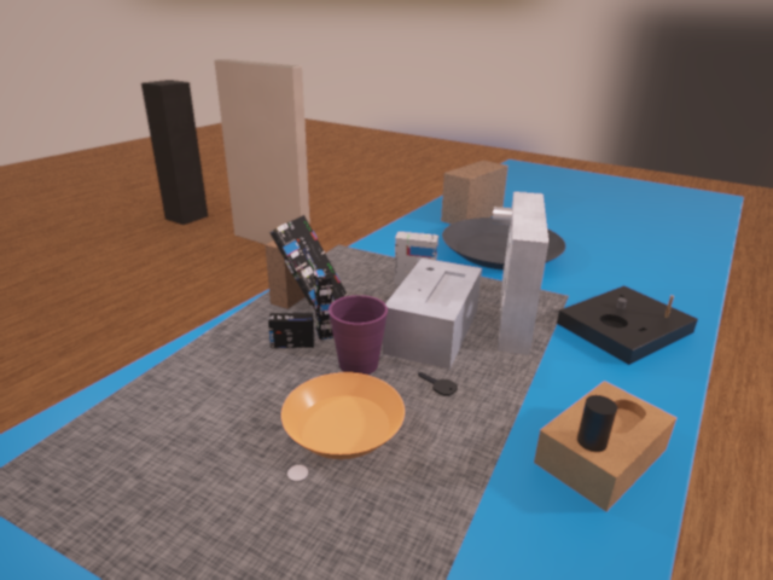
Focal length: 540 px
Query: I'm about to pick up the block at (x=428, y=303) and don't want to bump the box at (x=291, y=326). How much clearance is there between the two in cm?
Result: 9.5
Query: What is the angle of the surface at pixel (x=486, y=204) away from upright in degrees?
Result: 0
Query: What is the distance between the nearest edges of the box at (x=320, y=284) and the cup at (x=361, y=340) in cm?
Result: 3.6
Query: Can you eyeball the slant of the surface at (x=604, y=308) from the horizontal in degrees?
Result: 2
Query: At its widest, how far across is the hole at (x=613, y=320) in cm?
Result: 3.8
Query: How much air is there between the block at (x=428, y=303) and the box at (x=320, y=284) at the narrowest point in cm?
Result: 7.8
